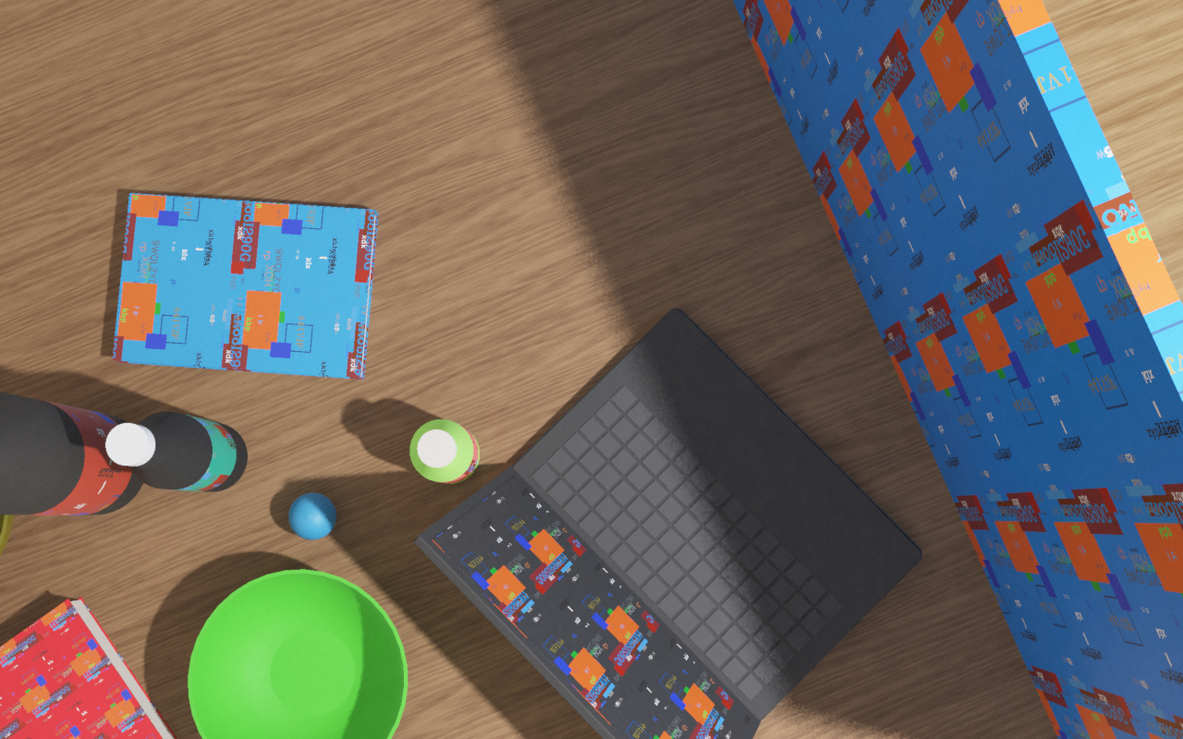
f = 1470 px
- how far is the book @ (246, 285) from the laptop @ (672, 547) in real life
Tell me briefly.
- Estimated: 0.43 m.
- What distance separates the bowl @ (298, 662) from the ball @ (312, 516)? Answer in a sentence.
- They're about 0.13 m apart.
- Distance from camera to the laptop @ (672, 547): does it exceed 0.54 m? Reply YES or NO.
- YES
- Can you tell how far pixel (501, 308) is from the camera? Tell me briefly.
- 1.28 m from the camera.
